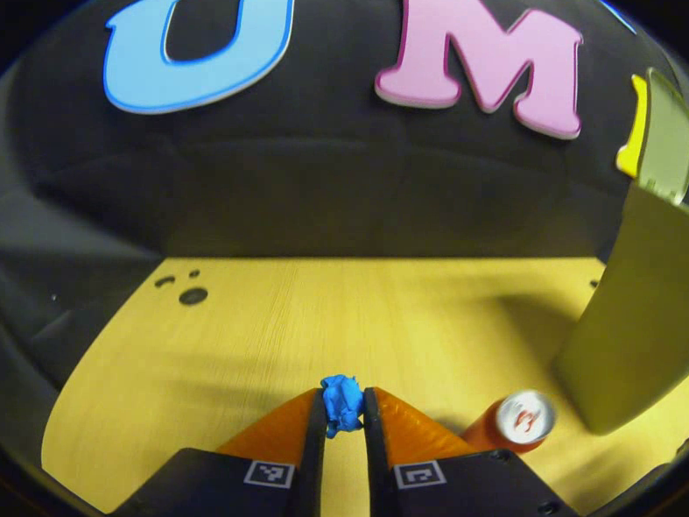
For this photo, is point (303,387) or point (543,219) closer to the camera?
point (303,387)
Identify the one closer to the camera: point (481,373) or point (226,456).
point (226,456)
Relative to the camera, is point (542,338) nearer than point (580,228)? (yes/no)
yes
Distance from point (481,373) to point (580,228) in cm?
38.9cm
